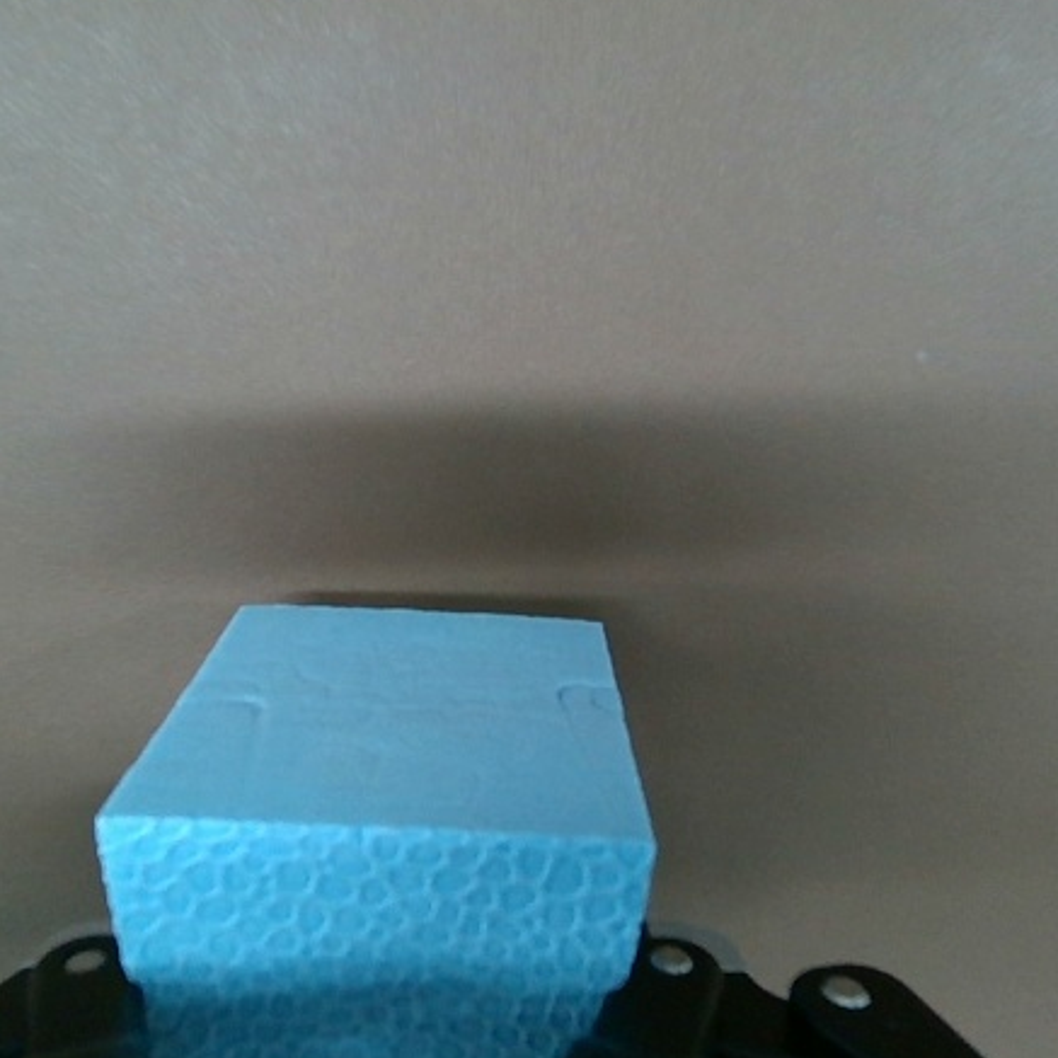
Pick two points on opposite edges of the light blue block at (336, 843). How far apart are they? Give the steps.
True span ≈ 5.9 cm
Edge pixels: (100, 846), (652, 841)
Span in the image = √((652 - 100)² + (846 - 841)²) = 552 px
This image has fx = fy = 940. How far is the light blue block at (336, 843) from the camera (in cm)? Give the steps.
Depth = focal length · true span / span in the image = 940 · 5.9 / 552 = 10.0 cm
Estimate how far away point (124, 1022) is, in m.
0.10
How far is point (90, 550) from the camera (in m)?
0.16
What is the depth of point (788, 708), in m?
0.18
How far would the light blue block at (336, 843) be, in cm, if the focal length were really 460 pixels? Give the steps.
Depth = focal length · true span / span in the image = 460 · 5.9 / 552 = 4.9 cm
